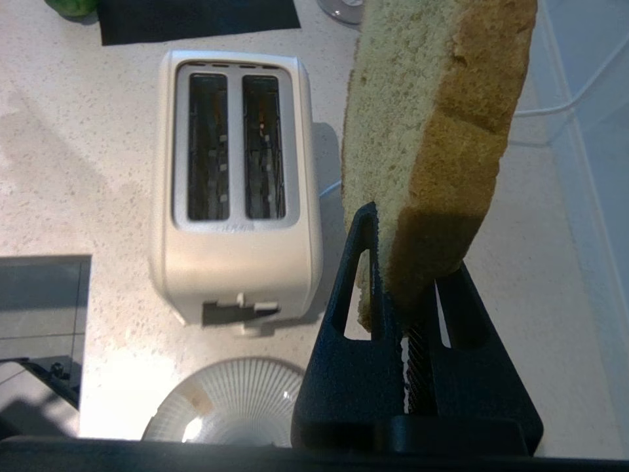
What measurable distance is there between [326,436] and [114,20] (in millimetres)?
608

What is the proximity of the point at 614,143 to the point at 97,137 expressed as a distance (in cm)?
60.9

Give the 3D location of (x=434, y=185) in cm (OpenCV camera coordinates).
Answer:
(2.2, -0.9, 7.5)

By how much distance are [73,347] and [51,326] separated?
7.8 centimetres

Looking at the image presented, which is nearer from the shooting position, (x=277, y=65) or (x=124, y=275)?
(x=277, y=65)

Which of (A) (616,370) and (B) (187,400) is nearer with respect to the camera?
(B) (187,400)

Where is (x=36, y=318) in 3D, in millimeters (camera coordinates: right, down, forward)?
(-705, 212, 1141)

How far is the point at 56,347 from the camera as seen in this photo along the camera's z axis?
1126 millimetres

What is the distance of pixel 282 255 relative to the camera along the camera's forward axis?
298 mm

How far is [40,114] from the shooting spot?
495 mm

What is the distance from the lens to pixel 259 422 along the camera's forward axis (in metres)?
0.402

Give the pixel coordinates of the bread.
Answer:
(423, 124)

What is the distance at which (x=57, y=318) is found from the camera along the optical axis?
3.754ft

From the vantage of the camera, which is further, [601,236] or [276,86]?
[601,236]

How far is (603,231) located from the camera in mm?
505

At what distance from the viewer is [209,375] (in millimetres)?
406

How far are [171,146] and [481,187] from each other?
285 mm

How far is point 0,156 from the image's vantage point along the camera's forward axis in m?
0.476
